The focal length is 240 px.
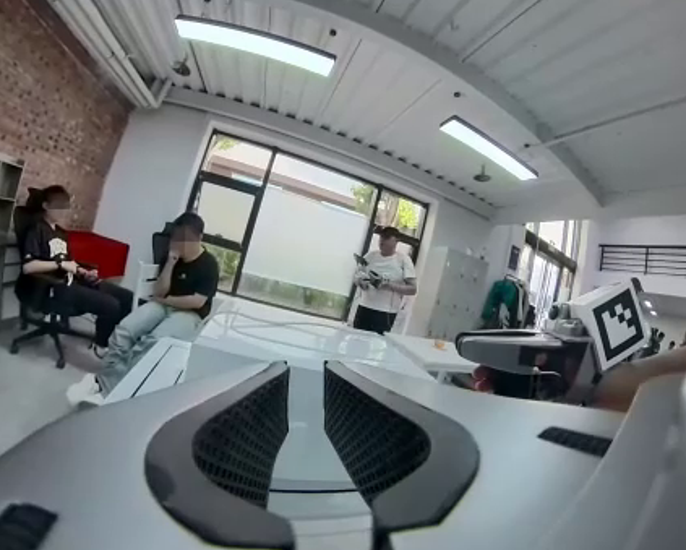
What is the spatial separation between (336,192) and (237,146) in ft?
5.41

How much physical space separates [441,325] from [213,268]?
3.20m

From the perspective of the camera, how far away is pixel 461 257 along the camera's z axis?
353.5cm

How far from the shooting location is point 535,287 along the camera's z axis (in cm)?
521.4

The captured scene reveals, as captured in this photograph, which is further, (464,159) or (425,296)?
(425,296)

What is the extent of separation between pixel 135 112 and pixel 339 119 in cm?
288.7

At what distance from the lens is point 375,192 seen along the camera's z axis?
3783 millimetres

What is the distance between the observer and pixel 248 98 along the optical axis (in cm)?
247.5

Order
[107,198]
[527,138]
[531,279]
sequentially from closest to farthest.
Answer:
[527,138], [107,198], [531,279]

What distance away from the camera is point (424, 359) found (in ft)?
5.58

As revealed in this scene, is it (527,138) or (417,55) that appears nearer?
(417,55)

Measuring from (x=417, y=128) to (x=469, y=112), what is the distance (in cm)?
66.2

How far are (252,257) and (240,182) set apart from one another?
1.10 meters

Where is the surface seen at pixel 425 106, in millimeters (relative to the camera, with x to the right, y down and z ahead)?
(877, -1653, 2068)

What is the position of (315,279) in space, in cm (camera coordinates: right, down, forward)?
(-41.3, 7.8, 368.0)

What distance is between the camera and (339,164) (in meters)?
3.39

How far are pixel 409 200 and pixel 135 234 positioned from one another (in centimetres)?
419.8

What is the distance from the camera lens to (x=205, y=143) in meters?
2.69

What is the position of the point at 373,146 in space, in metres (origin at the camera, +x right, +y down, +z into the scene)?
(0.478, -1.819, 3.205)

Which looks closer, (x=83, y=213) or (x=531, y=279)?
(x=83, y=213)

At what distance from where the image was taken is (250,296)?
3402 mm

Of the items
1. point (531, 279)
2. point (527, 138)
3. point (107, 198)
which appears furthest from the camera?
point (531, 279)

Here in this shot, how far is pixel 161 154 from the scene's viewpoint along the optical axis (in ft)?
8.05
